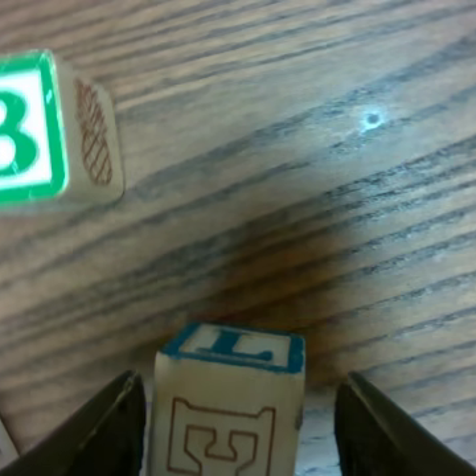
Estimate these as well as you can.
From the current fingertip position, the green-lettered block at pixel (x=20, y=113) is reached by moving 4.4 cm left, 5.8 cm up and 1.8 cm forward.
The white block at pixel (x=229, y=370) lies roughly 1.4 cm from the fingertips.
